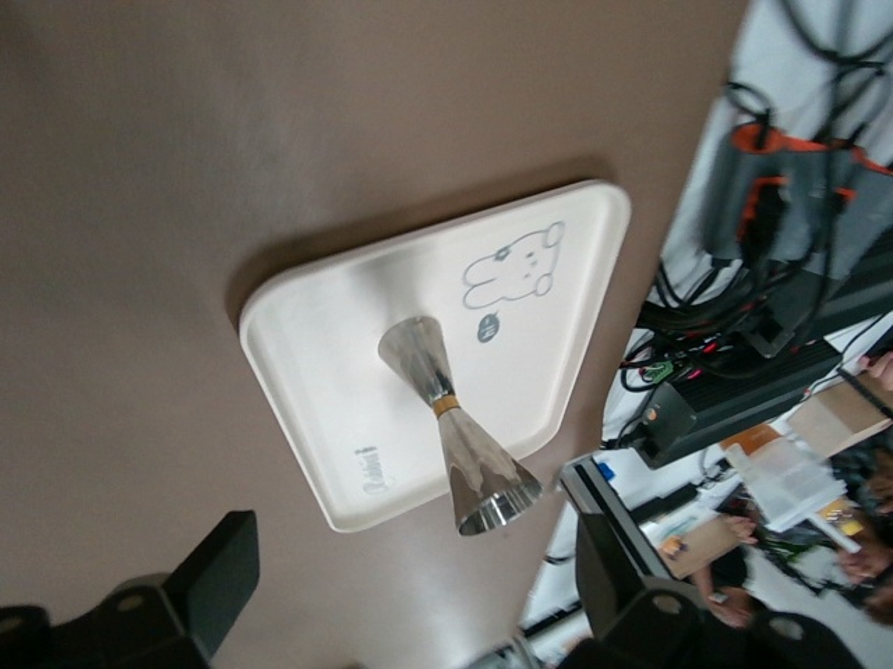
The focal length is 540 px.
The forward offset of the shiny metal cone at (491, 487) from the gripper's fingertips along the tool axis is 7.5cm.
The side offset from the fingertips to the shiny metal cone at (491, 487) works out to 2.8cm to the right.
